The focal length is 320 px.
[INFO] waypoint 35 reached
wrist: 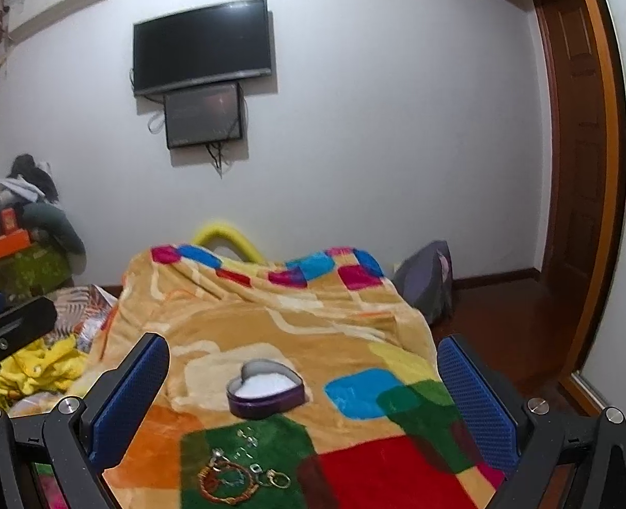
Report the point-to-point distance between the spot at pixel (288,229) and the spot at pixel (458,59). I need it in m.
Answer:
1.39 meters
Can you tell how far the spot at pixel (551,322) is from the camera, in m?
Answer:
1.40 meters
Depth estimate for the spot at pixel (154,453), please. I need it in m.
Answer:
0.27 meters
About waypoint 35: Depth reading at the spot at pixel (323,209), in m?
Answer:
1.65 meters
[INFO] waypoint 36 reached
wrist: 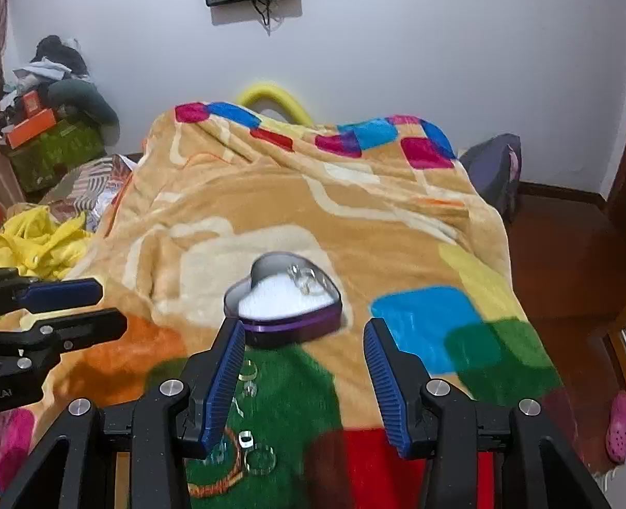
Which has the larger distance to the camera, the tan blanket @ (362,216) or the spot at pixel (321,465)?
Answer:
The tan blanket @ (362,216)
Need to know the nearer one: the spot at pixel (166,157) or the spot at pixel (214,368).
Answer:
The spot at pixel (214,368)
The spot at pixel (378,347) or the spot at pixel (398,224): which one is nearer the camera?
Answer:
The spot at pixel (378,347)
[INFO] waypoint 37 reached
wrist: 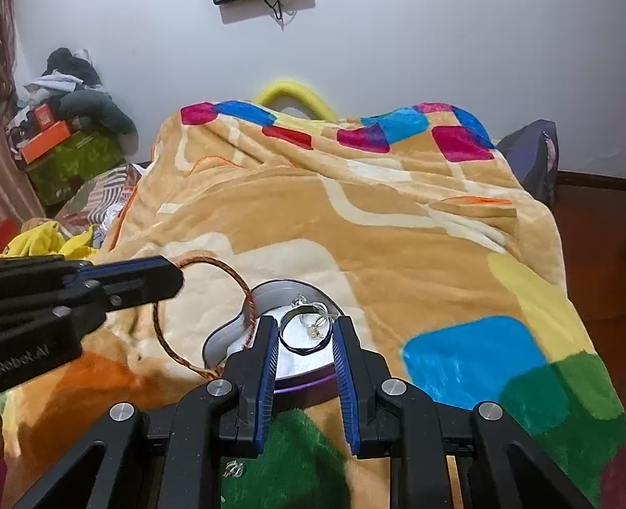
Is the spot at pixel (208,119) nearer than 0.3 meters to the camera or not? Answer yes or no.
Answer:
No
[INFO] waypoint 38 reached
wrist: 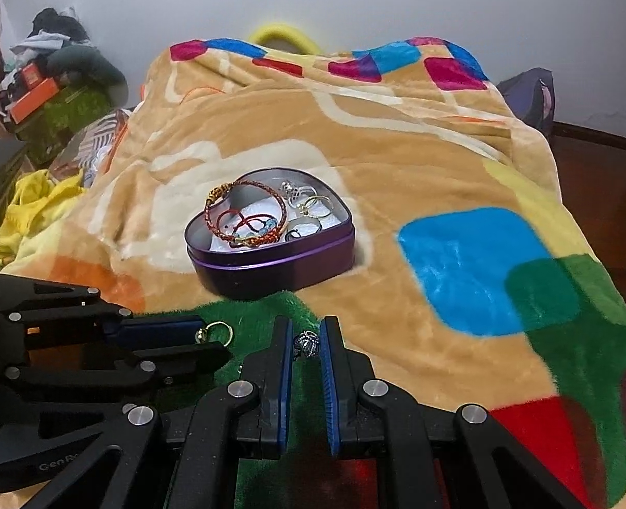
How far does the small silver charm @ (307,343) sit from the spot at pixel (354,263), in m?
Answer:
0.08 meters
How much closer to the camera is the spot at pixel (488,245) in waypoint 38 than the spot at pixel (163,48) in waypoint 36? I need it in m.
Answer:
1.02 meters
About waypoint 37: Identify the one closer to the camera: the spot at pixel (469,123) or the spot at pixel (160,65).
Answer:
The spot at pixel (469,123)
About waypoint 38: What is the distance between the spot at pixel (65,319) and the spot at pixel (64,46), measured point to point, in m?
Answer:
1.79 meters
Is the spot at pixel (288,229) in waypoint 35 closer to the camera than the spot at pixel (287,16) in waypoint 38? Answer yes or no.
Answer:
No
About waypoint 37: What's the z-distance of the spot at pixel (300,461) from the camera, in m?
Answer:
0.16 meters
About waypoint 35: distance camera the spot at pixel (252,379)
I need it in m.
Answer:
0.43 meters
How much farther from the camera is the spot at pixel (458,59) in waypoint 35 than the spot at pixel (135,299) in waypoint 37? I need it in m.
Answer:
1.30 meters
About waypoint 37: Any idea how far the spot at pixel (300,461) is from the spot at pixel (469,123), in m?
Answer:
0.67 meters
